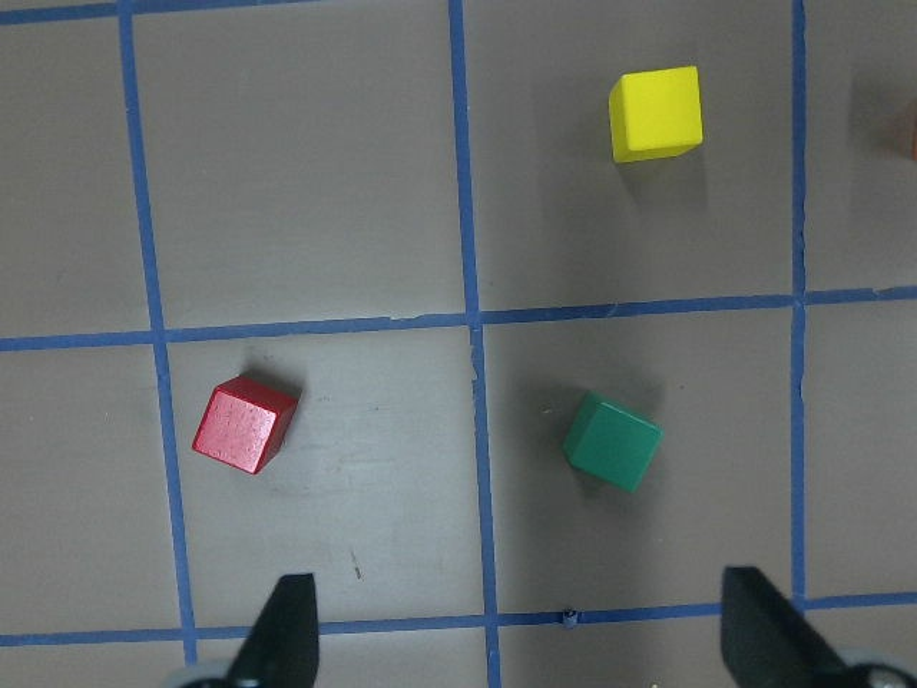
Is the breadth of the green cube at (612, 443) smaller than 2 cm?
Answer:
nope
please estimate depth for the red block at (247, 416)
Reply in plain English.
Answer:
Roughly 46.2 cm.
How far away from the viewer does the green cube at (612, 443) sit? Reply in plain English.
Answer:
Somewhere near 45.6 cm.
